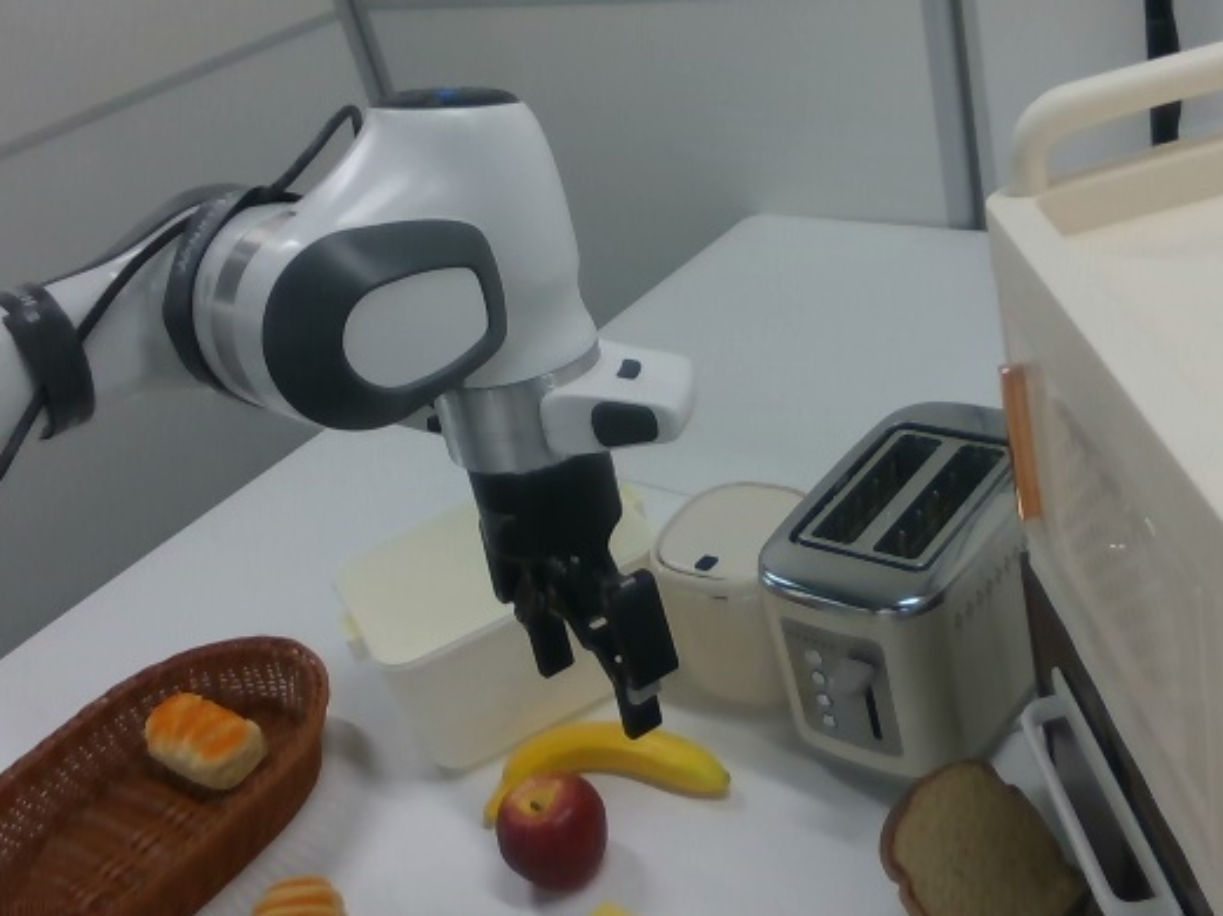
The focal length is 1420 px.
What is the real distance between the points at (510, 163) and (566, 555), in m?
0.202
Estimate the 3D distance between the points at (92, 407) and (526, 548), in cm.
21.5
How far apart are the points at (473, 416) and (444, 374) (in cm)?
5.9
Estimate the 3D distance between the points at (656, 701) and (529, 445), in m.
0.164
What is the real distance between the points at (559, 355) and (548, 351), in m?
0.007
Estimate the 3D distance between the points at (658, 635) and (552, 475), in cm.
9.9
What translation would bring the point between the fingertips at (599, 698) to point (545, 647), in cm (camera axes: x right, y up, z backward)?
-3.3, 2.7, -2.2
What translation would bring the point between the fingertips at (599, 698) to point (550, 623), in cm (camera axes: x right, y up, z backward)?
-3.0, 4.1, -1.9
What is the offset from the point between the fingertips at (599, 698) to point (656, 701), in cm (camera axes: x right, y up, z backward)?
3.4, 0.6, 5.0
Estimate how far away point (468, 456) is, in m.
0.706
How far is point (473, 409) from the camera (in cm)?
68.7
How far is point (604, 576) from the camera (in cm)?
73.7
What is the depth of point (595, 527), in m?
0.733
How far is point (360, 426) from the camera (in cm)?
62.7
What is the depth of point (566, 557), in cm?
74.0
